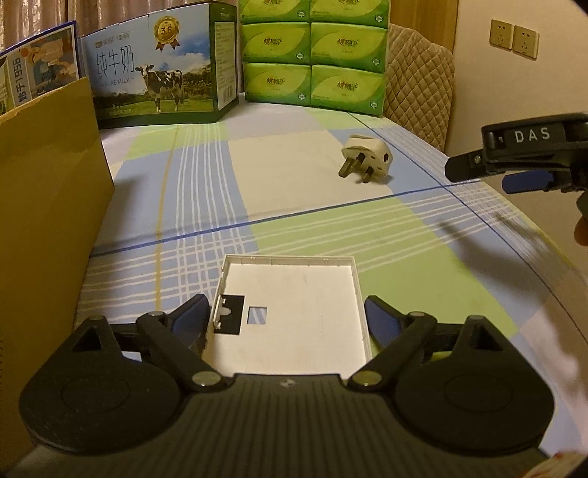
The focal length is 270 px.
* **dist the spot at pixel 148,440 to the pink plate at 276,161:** Not visible.
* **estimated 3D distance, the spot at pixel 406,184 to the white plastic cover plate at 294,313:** 0.200 meters.
